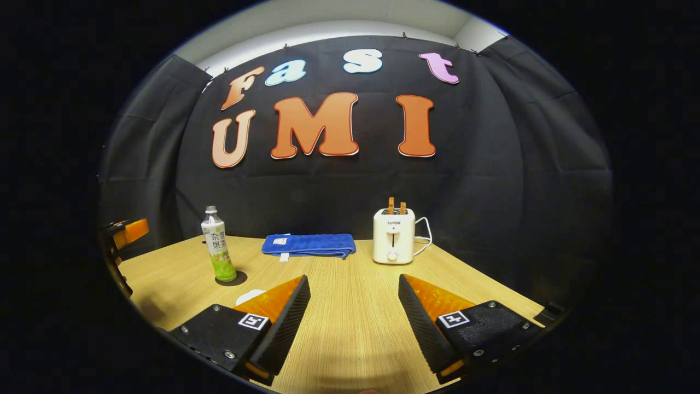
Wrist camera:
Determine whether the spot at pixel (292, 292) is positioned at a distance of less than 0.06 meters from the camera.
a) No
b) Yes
a
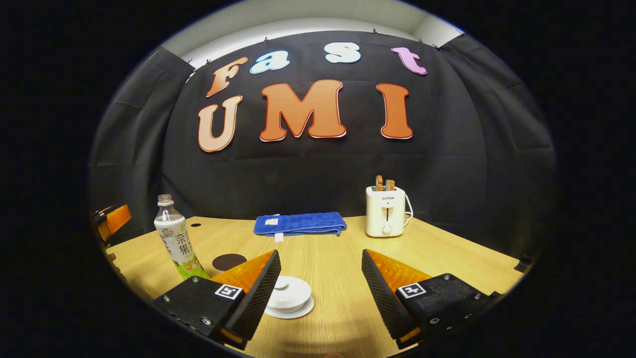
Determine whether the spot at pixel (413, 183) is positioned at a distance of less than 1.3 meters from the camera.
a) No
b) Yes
b
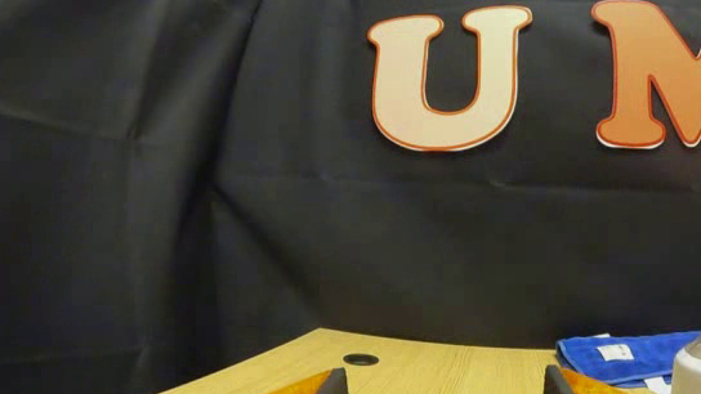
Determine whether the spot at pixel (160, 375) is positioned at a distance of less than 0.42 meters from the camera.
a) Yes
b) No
b
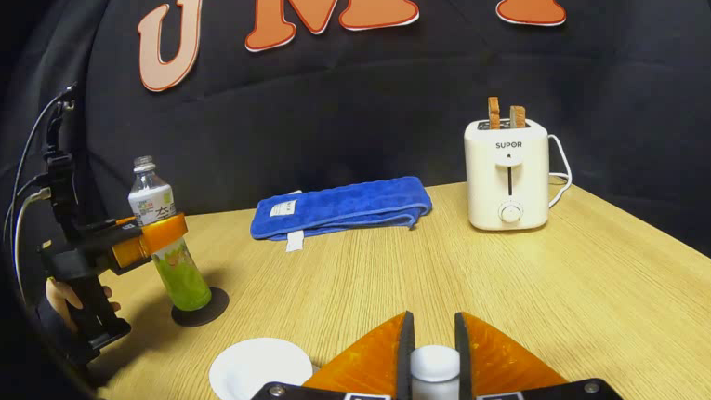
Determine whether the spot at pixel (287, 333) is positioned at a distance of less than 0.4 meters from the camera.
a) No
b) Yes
b
